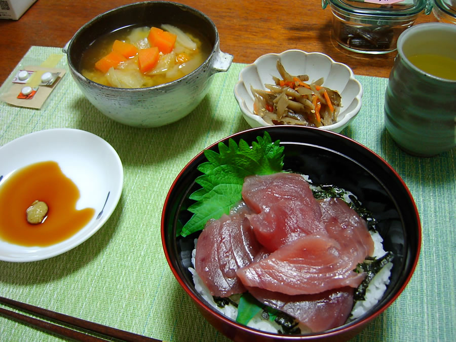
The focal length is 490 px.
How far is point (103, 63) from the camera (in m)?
0.35
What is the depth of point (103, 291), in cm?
29.0
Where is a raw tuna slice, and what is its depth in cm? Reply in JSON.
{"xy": [305, 267], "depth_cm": 24.6}
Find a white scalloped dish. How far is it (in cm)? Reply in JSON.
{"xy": [300, 67], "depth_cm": 37.8}
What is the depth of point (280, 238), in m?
0.26
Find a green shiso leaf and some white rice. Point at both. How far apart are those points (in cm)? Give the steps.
Green shiso leaf: pixel (230, 177), depth ≈ 29.5 cm
White rice: pixel (357, 308), depth ≈ 25.1 cm
Gap in the image plane ≈ 9.3 cm
Depth gap = 29.5 − 25.1 = 4.4 cm
Straight-line distance = √(gap in the image plane² + depth gap²) = √(9.3² + 4.4²) = 10.3 cm
